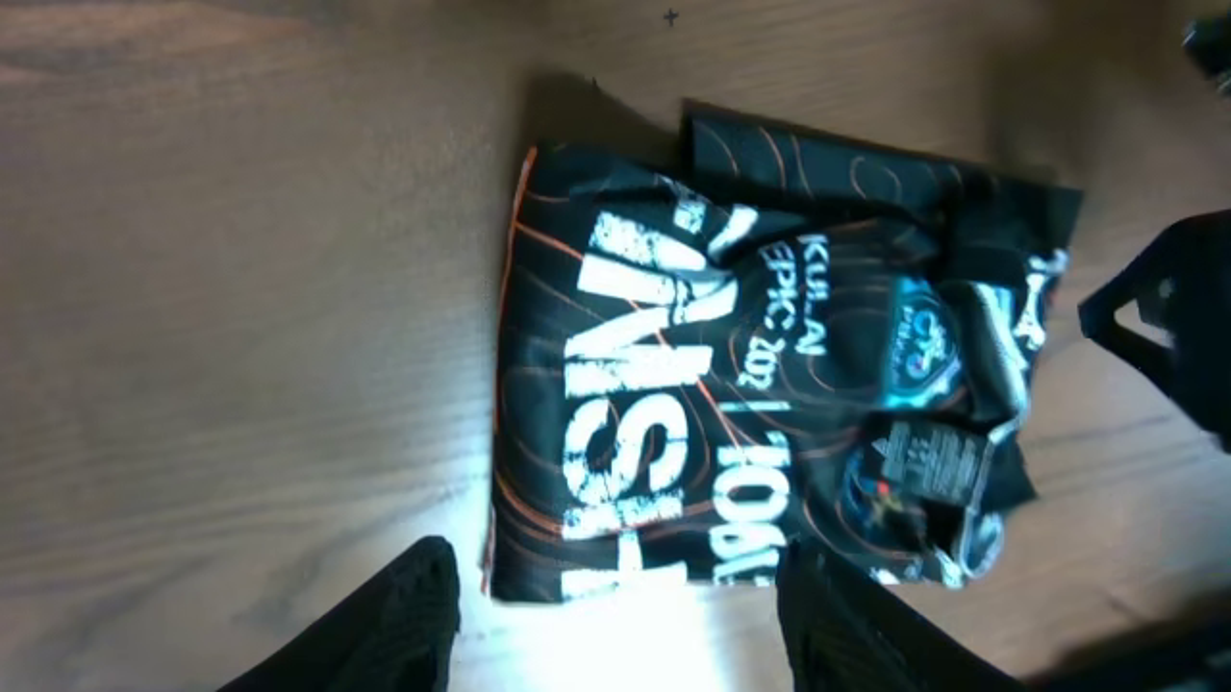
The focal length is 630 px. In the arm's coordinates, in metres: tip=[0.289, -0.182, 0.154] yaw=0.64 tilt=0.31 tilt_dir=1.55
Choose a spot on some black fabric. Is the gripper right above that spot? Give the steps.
Black fabric: pixel (733, 320)
Going straight down, the gripper lands at: (543, 358)
Offset right in the image ≈ 0.074 m
Offset up in the image ≈ 0.012 m
Image right, in the arm's axes = (cos(yaw), sin(yaw)) = (cos(0.64), sin(0.64)) = (0.802, 0.597)
Image up, in the arm's axes = (-sin(yaw), cos(yaw)) = (-0.597, 0.802)
Move = offset right * image right + offset up * image up = 0.074 * (0.802, 0.597) + 0.012 * (-0.597, 0.802) = (0.052, 0.054) m
Goal = tip + move = (0.289, -0.182) + (0.052, 0.054) = (0.341, -0.128) m
Length of the move = sqrt(0.052^2 + 0.054^2) = 0.075 m
Lined up (within 0.02 m)? 0.075 >= 0.02, so no
